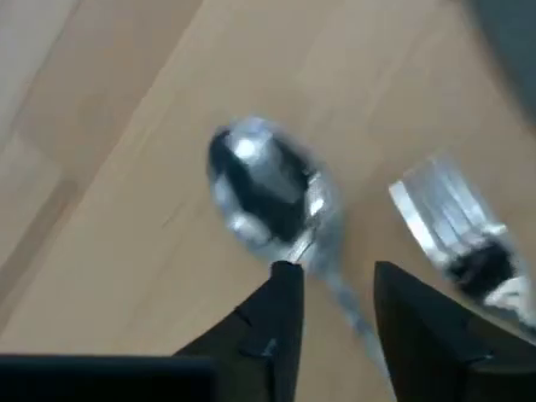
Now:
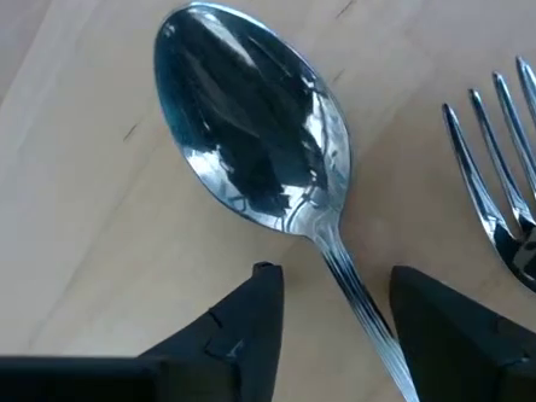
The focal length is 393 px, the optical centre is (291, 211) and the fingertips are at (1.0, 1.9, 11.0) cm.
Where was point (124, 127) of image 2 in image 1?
[169, 210]
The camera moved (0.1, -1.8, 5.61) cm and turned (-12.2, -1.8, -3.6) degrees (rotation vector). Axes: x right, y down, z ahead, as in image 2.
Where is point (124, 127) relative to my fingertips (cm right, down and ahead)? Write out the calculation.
In image 1: (169, 210)
Lens distortion: small
Corrected for the turn = (169, 210) rotated by (12.2, 1.8, 3.6) degrees = (182, 118)
Shift in x = 182 − 124 = 58 px
Pixels from centre = 182 − 291 = -109 px
Depth = (focal length × move right − pixels from centre × move ahead) / shift = (393 × 0.1 − (-109) × 5.61) / 58 = (39.3 − (-611.49)) / 58 = 650.79 / 58 = 11.2 cm
Right of the camera = (x − centre x) × depth / focal length = (124 − 291) × 11.2 / 393 = -4.8 cm
Down from the camera = (y − centre y) × depth / focal length = (127 − 211) × 11.2 / 393 = -2.4 cm
Offset = (right, down, depth) − fingertips = (-4.8, -2.4, 11.2) − (1.0, 1.9, 11.0) = (-5.8, -4.3, 0.2) cm
If I closed now, would that point be between the fingertips? no
